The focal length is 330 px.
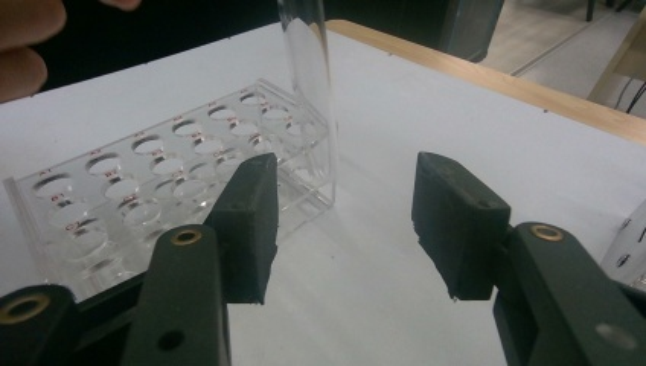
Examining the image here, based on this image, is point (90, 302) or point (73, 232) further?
point (73, 232)

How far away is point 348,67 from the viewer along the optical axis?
0.413m

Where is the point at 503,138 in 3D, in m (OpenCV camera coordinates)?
(0.168, -0.042, 0.307)

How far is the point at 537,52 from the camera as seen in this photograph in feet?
7.038

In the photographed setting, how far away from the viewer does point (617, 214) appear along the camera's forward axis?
0.239 meters

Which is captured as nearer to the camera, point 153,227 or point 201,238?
point 201,238

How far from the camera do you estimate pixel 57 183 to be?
0.537ft

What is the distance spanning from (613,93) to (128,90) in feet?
5.134

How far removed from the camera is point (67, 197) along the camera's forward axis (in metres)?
0.157

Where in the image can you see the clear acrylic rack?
(153,183)

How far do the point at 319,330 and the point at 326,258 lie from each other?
4.6 centimetres

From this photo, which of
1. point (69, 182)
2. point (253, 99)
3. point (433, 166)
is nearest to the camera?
point (433, 166)

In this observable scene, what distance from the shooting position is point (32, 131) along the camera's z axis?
1.015 feet

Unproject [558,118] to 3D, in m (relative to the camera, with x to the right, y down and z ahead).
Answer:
(0.237, -0.065, 0.331)

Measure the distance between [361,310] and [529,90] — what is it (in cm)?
37.7

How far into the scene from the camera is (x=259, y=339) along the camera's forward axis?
176 millimetres

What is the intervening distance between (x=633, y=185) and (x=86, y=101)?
1.682 feet

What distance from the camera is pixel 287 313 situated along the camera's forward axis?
7.36 inches
